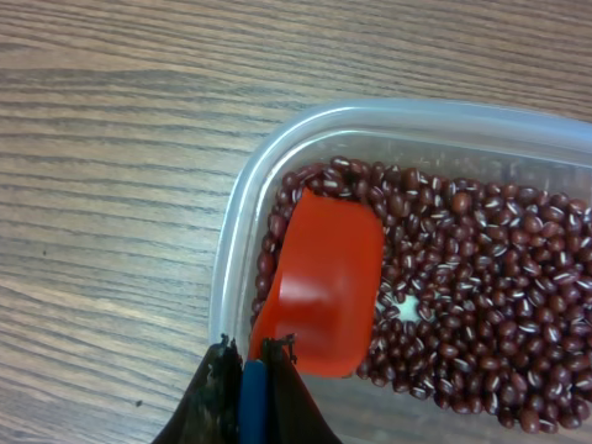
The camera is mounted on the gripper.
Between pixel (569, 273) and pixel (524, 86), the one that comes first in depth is pixel (569, 273).
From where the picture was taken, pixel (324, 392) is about 19.1 centimeters away.
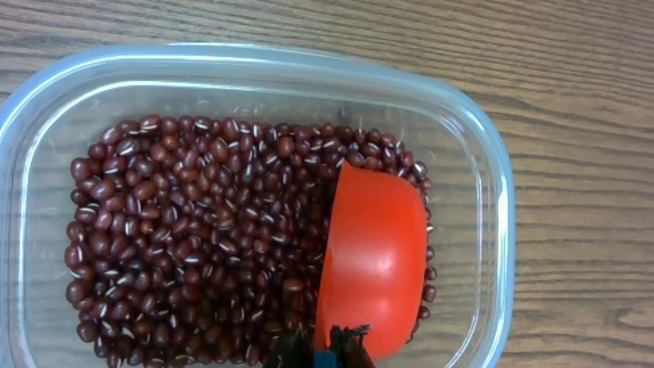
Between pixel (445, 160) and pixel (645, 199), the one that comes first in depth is pixel (445, 160).
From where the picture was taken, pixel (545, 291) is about 23.8 centimeters away.
